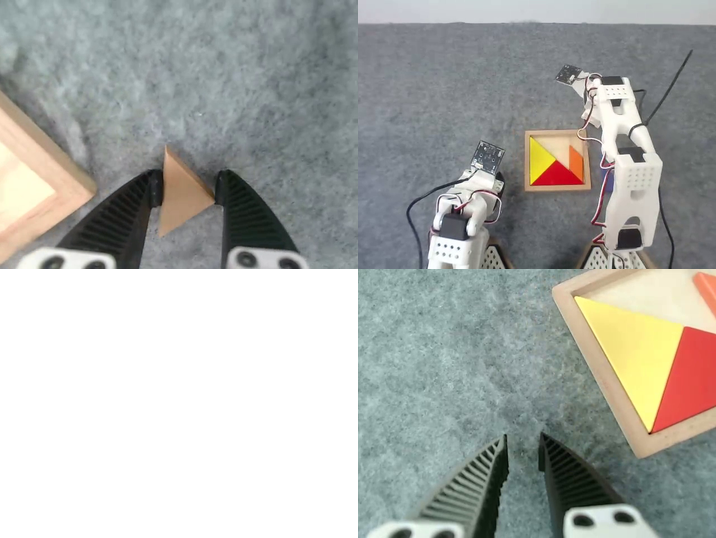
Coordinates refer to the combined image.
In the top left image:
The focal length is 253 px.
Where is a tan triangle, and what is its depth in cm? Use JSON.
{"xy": [181, 195], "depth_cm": 11.3}
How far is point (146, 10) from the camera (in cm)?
9.1
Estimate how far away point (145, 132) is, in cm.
10.8
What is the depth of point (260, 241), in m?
0.081
